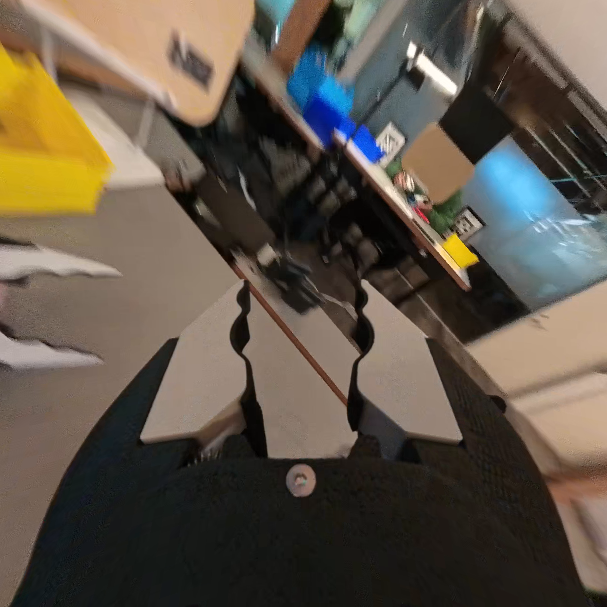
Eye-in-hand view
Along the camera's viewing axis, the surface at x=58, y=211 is 38.7 centimeters out.
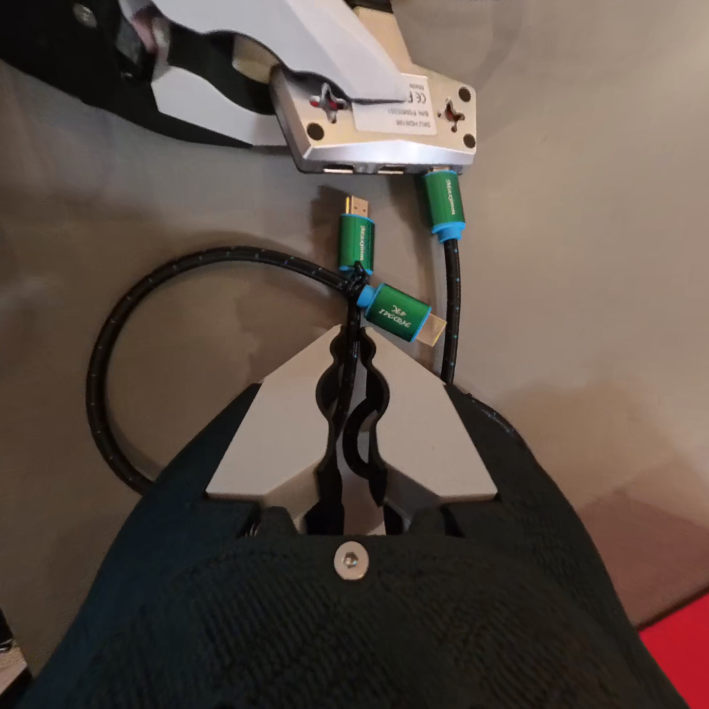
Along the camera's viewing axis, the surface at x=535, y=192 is 16.5 centimeters out.
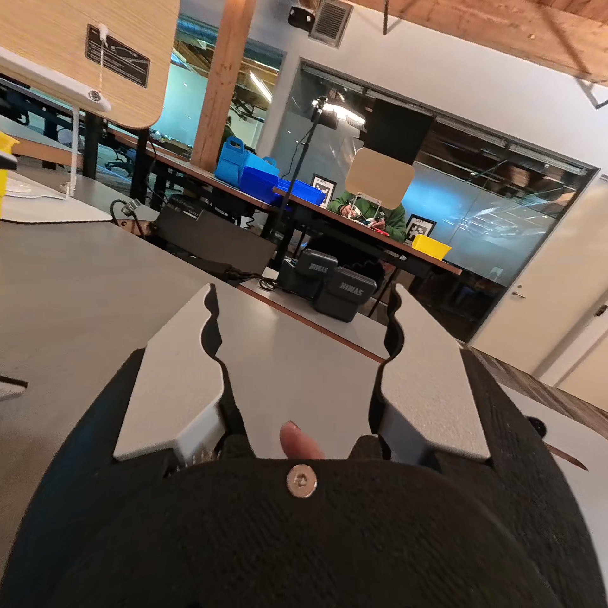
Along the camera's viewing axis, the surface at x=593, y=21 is 246.0 centimeters out.
